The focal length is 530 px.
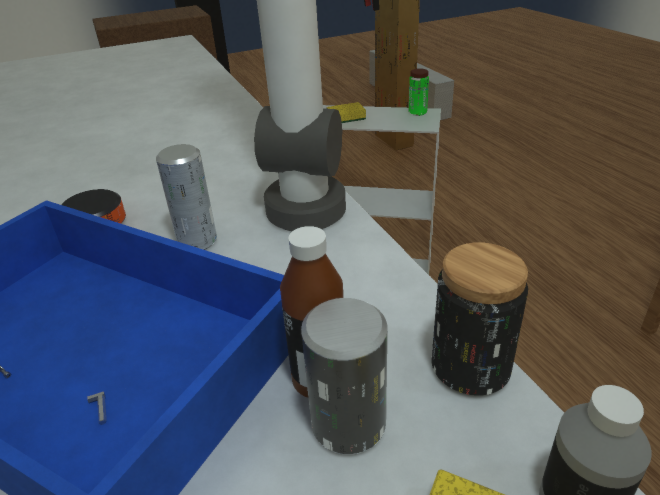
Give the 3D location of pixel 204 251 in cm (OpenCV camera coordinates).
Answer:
(-13.5, 0.4, 57.5)

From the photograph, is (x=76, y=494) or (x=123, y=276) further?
(x=123, y=276)

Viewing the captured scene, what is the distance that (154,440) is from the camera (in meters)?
0.388

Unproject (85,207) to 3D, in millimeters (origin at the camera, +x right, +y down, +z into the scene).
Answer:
(-341, -56, 745)

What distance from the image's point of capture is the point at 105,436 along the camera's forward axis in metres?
0.478

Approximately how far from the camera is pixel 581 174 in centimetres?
262.9

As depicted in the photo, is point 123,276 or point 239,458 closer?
point 239,458

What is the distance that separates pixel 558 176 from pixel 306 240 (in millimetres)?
2509

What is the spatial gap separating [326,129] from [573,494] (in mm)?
461

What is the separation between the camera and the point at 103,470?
451mm

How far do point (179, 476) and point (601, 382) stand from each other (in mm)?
1510

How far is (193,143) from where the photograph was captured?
38.99 inches

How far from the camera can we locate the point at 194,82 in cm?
128.6

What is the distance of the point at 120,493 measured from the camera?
0.370 metres

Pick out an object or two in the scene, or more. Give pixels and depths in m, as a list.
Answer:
- can (187, 195): 0.652 m
- hex key (101, 406): 0.497 m
- bottle (596, 461): 0.344 m

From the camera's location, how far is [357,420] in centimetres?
42.5

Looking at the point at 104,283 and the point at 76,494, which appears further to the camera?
the point at 104,283

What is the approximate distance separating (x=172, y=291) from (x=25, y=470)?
0.281 metres
